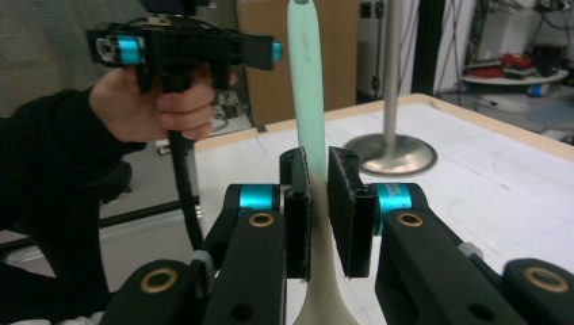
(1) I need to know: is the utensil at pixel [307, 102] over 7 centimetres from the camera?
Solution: Yes.
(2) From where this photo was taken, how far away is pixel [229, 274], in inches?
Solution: Somewhere near 2.0 inches.
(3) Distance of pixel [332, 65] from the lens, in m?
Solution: That's 2.001 metres.
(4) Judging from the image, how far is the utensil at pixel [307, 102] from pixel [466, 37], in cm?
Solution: The distance is about 267.5 centimetres.
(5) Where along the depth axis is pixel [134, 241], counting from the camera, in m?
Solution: Somewhere near 1.325 metres.
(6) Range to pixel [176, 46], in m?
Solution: Around 0.235 metres.
